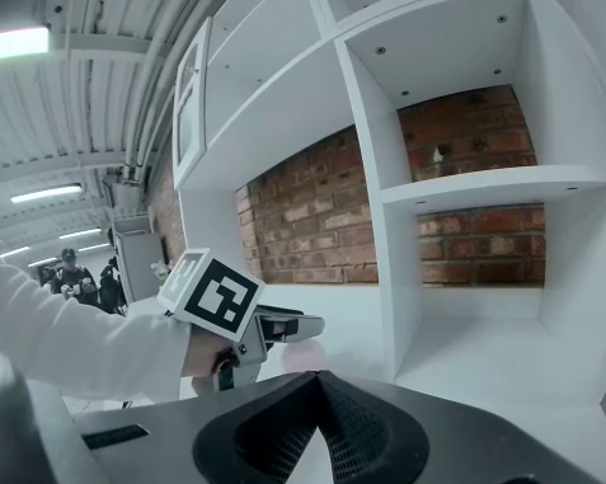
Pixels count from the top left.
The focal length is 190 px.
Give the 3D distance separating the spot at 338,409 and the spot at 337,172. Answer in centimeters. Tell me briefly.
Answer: From the spot at 338,409 to the spot at 337,172 it is 59.6 cm.
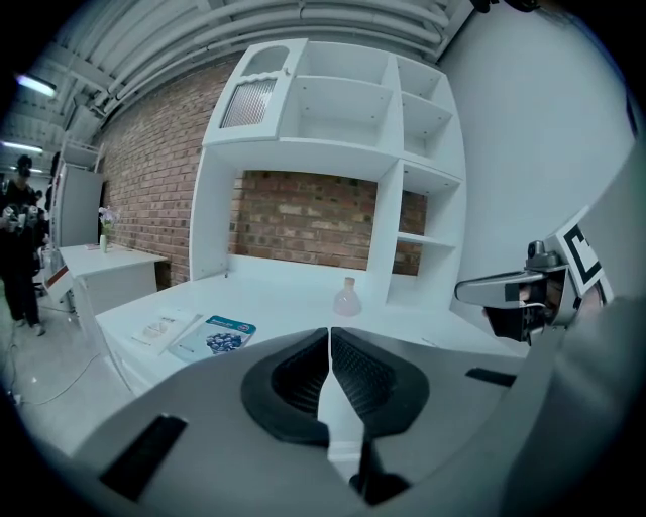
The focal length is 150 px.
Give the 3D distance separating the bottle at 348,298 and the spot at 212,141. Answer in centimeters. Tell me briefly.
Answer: From the bottle at 348,298 to the spot at 212,141 it is 69.8 cm.
